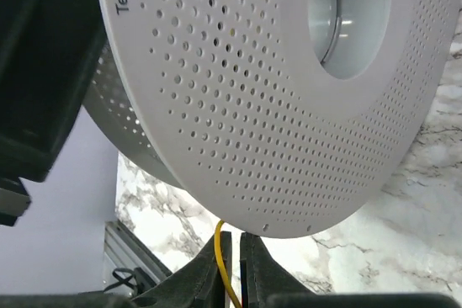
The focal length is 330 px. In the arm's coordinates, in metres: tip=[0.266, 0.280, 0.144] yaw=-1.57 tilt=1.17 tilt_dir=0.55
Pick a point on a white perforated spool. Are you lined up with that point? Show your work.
White perforated spool: at (283, 146)
Spot straight below the gripper: (386, 227)
Offset right in the image ≈ 0.029 m, ignoring height (the point only appears left of the landing spot because of the viewpoint)
Offset up in the image ≈ 0.038 m
Image right, in the arm's axes = (cos(yaw), sin(yaw)) = (cos(-1.57), sin(-1.57)) = (0.001, -1.000)
Image up, in the arm's axes = (-sin(yaw), cos(yaw)) = (1.000, 0.001)
Move = offset right * image right + offset up * image up = 0.029 * (0.001, -1.000) + 0.038 * (1.000, 0.001) = (0.038, -0.029) m
Target = tip + move = (0.266, 0.280) + (0.038, -0.029) = (0.304, 0.251) m
Distance to move = sqrt(0.038^2 + (-0.029)^2) = 0.048 m
Lined up (within 0.02 m)? 0.048 >= 0.02, so no
